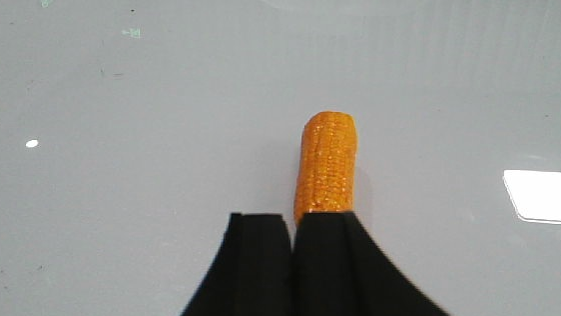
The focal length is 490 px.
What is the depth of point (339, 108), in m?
0.490
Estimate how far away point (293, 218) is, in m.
0.356
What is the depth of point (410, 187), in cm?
38.4
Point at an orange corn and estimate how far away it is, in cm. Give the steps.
Position in the image: (327, 163)
Edges: (299, 167), (354, 171)
Apparent size = sqrt((354 - 299)**2 + (171 - 167)**2) = 55 px
Actual size ~ 3.9 cm
Distance = focal length * actual size / apparent size = 490 * 3.9 / 55 = 34.7 cm
